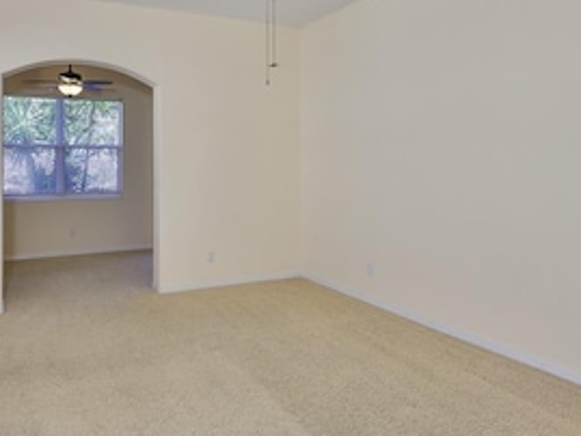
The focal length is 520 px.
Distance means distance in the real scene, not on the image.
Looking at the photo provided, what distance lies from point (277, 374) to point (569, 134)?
2.24 meters

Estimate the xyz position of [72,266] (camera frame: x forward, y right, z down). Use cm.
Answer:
(642, -275, 56)

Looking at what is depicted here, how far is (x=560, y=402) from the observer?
2962 millimetres

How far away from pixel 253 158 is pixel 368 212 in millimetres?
1398

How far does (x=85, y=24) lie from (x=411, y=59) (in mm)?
2883

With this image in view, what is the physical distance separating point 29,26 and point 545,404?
460 centimetres

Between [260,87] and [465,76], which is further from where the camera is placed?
[260,87]

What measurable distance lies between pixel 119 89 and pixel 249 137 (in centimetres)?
301

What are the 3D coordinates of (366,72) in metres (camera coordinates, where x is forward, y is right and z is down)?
(4.61, 0.67, -1.36)

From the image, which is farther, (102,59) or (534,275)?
(102,59)

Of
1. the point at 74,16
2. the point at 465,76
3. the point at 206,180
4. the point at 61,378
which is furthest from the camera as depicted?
the point at 206,180

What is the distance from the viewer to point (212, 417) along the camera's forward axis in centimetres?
272

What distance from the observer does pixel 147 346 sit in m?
3.66

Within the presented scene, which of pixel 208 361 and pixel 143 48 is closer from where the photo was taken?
pixel 208 361

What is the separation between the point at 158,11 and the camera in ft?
15.4

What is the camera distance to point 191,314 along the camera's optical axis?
14.4ft

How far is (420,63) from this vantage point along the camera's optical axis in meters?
4.05

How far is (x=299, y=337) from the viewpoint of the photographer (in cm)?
388

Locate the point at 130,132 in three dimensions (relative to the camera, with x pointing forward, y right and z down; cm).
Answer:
(754, -243, -133)

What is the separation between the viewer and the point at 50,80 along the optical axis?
685 cm

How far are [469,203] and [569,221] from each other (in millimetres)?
717

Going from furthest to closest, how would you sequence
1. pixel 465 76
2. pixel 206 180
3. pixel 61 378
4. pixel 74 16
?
pixel 206 180
pixel 74 16
pixel 465 76
pixel 61 378

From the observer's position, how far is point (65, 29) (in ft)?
14.1
